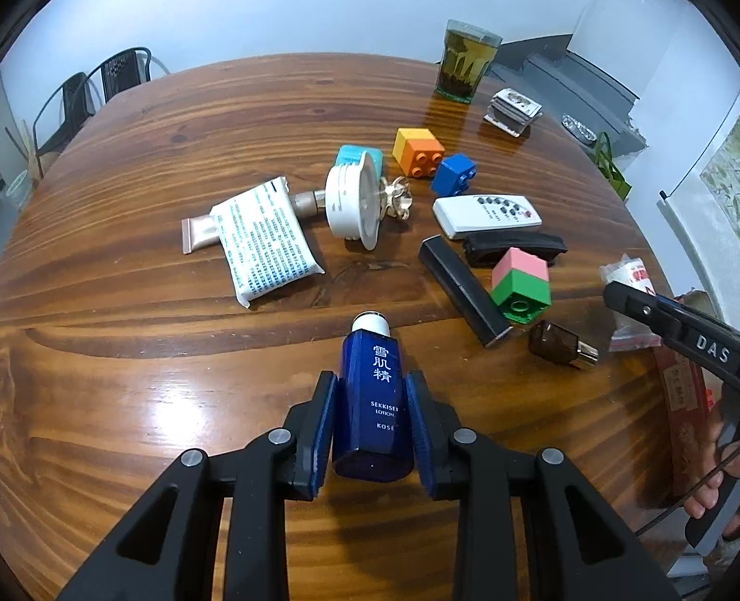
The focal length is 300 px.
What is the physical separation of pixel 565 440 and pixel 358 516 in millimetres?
147

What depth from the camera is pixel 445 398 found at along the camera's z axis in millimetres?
163

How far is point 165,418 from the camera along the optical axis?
0.132 meters

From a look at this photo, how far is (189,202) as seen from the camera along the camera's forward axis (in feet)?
0.683

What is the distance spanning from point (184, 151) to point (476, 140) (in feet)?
1.126

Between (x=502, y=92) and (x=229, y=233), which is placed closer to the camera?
(x=229, y=233)

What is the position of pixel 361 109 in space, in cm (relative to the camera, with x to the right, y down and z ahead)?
(-1.0, -23.8, 31.2)

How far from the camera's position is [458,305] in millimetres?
186

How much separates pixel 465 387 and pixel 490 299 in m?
0.057

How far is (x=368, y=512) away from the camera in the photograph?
0.126m

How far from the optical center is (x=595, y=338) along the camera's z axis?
20.0 centimetres

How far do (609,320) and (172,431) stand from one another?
357 mm

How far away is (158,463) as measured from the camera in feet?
0.385

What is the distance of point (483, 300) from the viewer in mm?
176

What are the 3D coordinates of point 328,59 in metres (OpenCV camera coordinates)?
(-0.077, -0.453, 0.414)

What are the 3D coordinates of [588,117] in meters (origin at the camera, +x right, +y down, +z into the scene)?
(1.028, -0.869, 0.895)

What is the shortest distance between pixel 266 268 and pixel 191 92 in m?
0.425

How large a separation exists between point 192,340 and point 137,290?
0.068m

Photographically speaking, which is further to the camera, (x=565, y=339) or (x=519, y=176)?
(x=519, y=176)

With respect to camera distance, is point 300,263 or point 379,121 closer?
point 300,263

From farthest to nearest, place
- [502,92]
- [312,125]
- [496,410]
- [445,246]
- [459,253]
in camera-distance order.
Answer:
[502,92] → [312,125] → [459,253] → [445,246] → [496,410]

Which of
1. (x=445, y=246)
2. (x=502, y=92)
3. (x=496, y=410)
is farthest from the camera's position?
(x=502, y=92)

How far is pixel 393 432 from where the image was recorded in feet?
0.303
